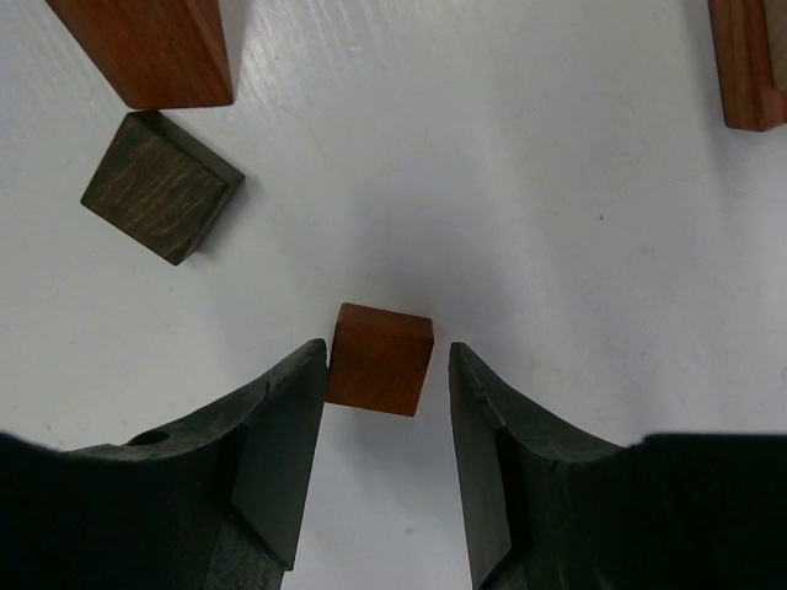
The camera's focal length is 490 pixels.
### how wide the reddish-brown block at <381, 353> is in meters?
0.027

### What is the distance between the camera and the reddish-brown block at <381, 353> in meters?
0.140

